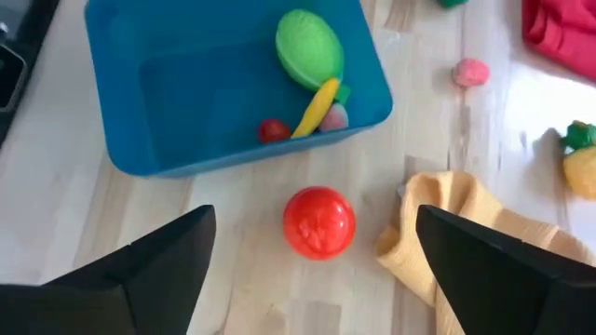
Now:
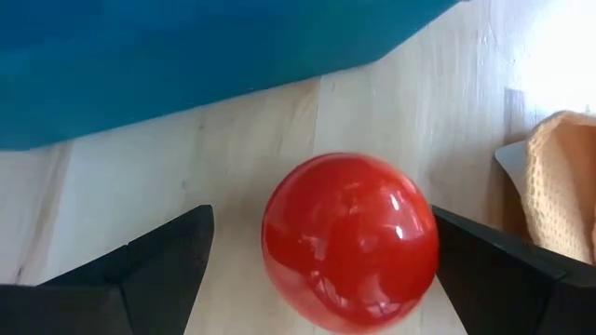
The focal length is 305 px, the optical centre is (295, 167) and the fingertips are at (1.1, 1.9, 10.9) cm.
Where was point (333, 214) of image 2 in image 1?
[312, 215]
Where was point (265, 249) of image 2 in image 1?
[285, 227]
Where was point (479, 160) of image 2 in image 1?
[390, 190]
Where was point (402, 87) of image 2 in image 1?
[353, 153]
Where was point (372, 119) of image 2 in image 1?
[337, 169]
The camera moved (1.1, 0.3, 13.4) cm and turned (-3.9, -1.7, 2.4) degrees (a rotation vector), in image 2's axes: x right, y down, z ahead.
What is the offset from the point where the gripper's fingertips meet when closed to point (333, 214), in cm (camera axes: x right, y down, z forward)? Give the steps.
In image 1: (312, 215)
Lens distortion: small, but there's too little parallax to triangulate reliably
Estimated depth ≈ 8.1 cm
Right of the camera = (x − centre x) × depth / focal length = (333 − 295) × 8.1 / 305 = 1.0 cm
Down from the camera = (y − centre y) × depth / focal length = (214 − 167) × 8.1 / 305 = 1.2 cm
From the fingertips = (right, down, depth) − fingertips = (1.0, 1.2, 8.1) − (1.1, 1.9, 10.9) = (-0.1, -0.7, -2.8) cm
Is that point where the fingertips would close? maybe
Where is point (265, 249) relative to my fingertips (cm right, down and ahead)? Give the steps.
In image 1: (285, 227)
Lens distortion: small
Without the rotation = (285, 227) rotated by (3.9, 1.7, -2.4) degrees = (296, 206)
Disparity in y = 206 − 249 = -43 px
Pixels from centre = 206 − 167 = 39 px
Depth = (focal length × move down − pixels from centre × move ahead) / disparity = (305 × 0.3 − 39 × 13.4) / (-43) = (91.5 − 522.6) / (-43) = -431.1 / (-43) = 10.0 cm
Right of the camera = (x − centre x) × depth / focal length = (265 − 295) × 10.0 / 305 = -1.0 cm
Down from the camera = (y − centre y) × depth / focal length = (249 − 167) × 10.0 / 305 = 2.7 cm
From the fingertips = (right, down, depth) − fingertips = (-1.0, 2.7, 10.0) − (1.1, 1.9, 10.9) = (-2.1, 0.8, -0.9) cm
Is that point where the fingertips would close? maybe
